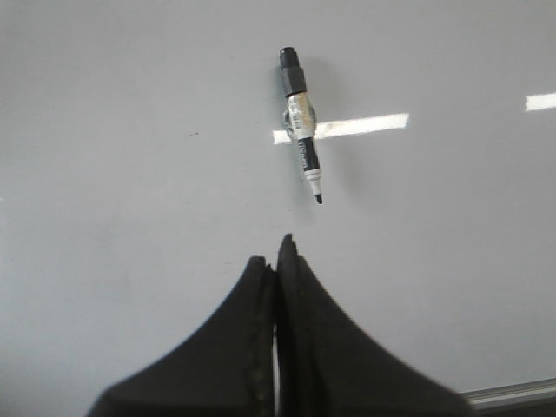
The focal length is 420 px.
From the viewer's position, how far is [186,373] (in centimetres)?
6.2

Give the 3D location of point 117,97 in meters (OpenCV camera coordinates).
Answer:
(-0.142, -0.080, 0.377)

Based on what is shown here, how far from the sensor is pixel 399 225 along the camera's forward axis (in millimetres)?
398

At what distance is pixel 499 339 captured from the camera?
0.41 m

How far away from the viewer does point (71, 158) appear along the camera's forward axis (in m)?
0.38

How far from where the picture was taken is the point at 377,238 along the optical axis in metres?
0.40

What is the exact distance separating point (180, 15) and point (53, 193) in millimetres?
192

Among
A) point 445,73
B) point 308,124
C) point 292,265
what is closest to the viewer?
point 292,265

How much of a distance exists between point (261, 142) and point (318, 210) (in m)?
0.08

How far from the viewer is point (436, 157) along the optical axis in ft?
1.30

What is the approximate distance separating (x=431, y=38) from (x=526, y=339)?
0.30 metres

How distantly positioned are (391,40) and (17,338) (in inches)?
16.85

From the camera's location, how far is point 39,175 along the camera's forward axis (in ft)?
1.23

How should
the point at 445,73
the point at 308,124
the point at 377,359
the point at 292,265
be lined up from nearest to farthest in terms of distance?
the point at 377,359
the point at 292,265
the point at 308,124
the point at 445,73

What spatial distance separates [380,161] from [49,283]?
317 mm

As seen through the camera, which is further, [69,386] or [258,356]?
[69,386]

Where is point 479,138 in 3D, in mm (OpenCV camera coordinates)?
(186, -47, 398)

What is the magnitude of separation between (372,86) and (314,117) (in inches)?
2.63

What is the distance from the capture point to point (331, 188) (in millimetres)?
393

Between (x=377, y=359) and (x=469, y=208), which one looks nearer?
(x=377, y=359)

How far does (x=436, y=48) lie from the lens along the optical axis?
1.284 feet

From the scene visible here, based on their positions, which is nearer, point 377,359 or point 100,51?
point 377,359

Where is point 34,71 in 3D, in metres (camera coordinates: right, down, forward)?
(-0.212, -0.102, 0.372)
